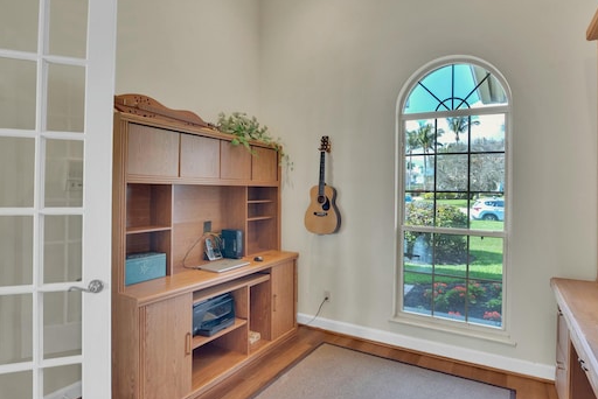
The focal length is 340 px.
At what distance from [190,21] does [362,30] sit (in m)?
1.52

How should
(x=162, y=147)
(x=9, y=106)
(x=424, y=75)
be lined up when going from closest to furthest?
1. (x=9, y=106)
2. (x=162, y=147)
3. (x=424, y=75)

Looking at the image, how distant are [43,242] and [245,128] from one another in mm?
1775

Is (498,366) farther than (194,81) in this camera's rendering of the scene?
No

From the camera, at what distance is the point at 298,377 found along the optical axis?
248 centimetres

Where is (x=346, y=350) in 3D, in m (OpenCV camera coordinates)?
(0.41, 1.27, 2.87)

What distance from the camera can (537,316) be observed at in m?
2.36

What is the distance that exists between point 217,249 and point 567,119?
285 cm

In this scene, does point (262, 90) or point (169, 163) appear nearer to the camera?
point (169, 163)

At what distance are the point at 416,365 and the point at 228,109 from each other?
2.78 meters

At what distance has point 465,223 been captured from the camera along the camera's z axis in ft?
8.73

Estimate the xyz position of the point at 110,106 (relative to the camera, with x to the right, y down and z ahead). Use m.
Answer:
(-0.92, -0.46, 1.68)

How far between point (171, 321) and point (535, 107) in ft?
9.35

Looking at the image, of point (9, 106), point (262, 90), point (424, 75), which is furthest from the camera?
point (262, 90)

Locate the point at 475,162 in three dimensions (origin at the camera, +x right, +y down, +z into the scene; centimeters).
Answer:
(142, -30, 261)

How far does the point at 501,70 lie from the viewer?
95.6 inches

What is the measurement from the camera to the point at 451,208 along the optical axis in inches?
107

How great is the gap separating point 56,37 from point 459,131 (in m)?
2.70

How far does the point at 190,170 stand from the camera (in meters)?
2.44

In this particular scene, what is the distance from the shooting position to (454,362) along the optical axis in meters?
2.62

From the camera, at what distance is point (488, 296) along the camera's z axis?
259 centimetres

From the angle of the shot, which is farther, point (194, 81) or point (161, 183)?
point (194, 81)

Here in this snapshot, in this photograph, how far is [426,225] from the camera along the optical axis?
282 centimetres
